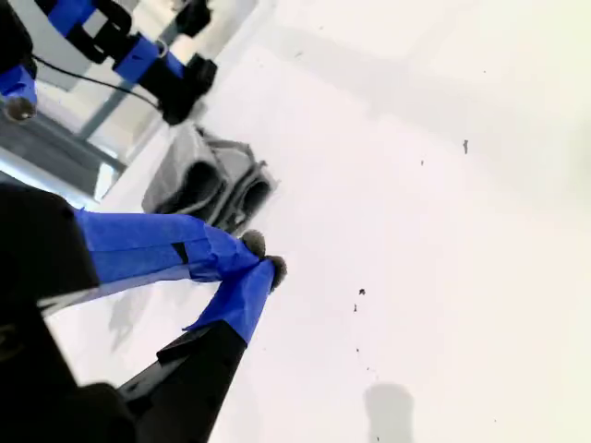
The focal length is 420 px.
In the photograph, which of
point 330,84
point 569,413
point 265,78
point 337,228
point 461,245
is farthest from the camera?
point 265,78

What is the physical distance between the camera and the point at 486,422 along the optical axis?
14.0 cm

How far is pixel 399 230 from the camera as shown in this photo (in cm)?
20.6

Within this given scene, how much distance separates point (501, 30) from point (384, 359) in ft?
0.587

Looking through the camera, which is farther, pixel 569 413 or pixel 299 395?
pixel 299 395

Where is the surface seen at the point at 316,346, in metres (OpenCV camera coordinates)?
(0.009, 0.062, 0.206)

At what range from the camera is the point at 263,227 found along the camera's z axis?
29.7 cm

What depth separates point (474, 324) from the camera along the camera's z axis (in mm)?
159

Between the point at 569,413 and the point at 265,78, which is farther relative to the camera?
the point at 265,78

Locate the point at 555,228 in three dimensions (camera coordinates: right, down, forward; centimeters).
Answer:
(9.3, 0.3, 15.3)

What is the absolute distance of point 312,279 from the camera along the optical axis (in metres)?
0.233

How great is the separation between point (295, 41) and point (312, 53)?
0.209 ft

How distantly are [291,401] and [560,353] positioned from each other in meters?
0.118

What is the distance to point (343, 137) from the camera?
0.925ft

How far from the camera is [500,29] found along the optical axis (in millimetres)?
221

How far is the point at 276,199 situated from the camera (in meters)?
0.304

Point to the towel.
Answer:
(208, 179)

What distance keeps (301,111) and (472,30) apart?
0.148 m
